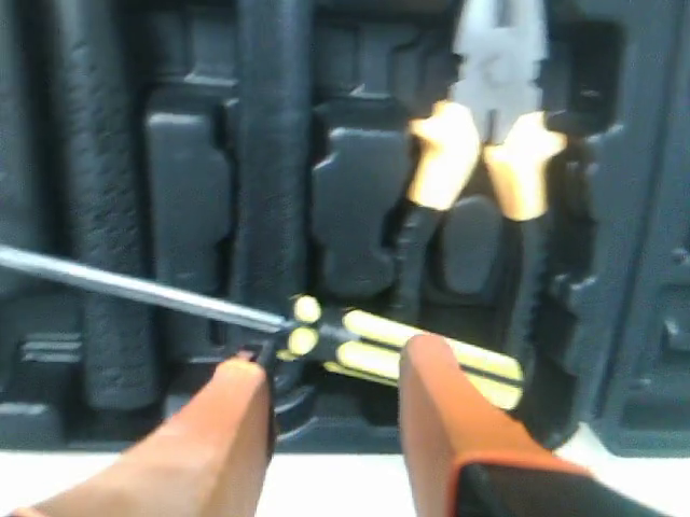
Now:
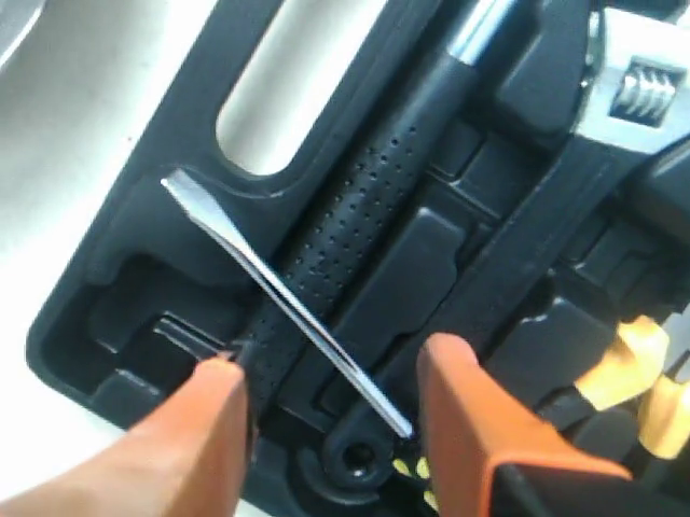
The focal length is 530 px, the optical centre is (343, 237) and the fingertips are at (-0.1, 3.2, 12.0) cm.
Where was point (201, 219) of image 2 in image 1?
out of view
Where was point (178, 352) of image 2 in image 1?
[53, 366]
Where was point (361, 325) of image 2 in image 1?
[179, 254]
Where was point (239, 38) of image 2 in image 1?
out of view
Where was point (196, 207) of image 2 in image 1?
out of view
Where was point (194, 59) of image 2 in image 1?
out of view
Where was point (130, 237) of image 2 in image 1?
out of view
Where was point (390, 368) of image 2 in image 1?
[240, 279]
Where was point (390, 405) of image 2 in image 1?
[259, 311]
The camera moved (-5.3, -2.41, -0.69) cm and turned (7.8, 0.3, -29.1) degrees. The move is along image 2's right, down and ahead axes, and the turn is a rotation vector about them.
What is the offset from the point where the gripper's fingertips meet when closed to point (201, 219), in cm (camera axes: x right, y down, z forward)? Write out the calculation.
In image 1: out of view, so can't triangulate
Estimated depth ≈ 12.8 cm
Right of the camera = (x - centre x) × depth / focal length = (201 - 343) × 12.8 / 530 = -3.4 cm
Down from the camera = (y - centre y) × depth / focal length = (219 - 237) × 12.8 / 530 = -0.4 cm
Offset = (right, down, depth) - fingertips = (-3.4, -0.4, 12.8) - (-0.1, 3.2, 12.0) = (-3.3, -3.6, 0.8) cm
Between the fingers? no
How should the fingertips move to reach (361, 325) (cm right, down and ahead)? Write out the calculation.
In image 1: (179, 254)
Lens distortion: small
Corrected for the turn = (179, 254) rotated by (-7.8, -0.3, 29.1) degrees = (170, 240)
Shift in x = 170 - 361 = -191 px
Pixels from centre = 170 - 343 = -173 px
Depth = (focal length × move right - pixels from centre × move ahead) / shift = (530 × (-5.3) - (-173) × (-0.69)) / (-191) = (-2809 - 119.37) / (-191) = -2928.37 / (-191) = 15.3 cm
Right of the camera = (x - centre x) × depth / focal length = (361 - 343) × 15.3 / 530 = 0.5 cm
Down from the camera = (y - centre y) × depth / focal length = (325 - 237) × 15.3 / 530 = 2.5 cm
Offset = (right, down, depth) - fingertips = (0.5, 2.5, 15.3) - (-0.1, 3.2, 12.0) = (0.6, -0.7, 3.3) cm
Between the fingers? no
